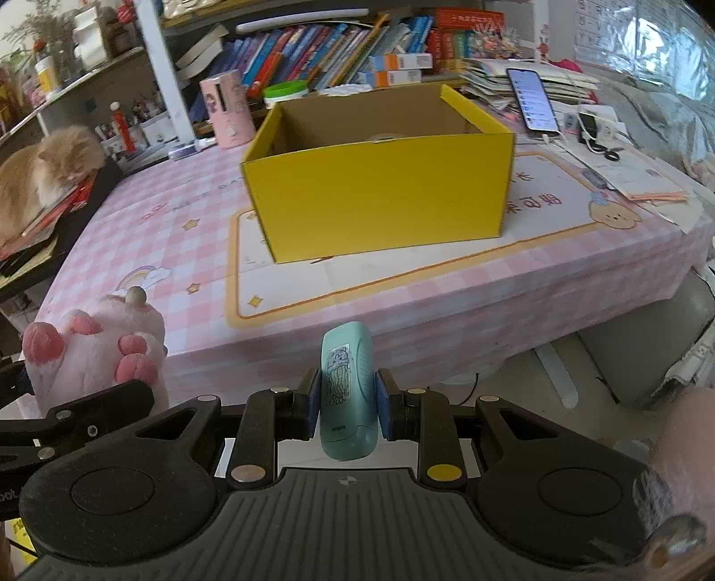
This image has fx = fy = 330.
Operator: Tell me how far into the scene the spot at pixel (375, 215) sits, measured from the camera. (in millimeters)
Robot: 308 mm
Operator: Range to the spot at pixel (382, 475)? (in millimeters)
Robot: 55 mm
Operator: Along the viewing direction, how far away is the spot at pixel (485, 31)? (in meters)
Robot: 0.633 m
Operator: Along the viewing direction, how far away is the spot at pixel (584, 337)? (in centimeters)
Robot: 98.4 cm
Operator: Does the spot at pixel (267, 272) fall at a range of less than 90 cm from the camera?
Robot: Yes
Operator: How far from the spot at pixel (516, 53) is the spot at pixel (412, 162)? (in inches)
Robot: 32.4 in
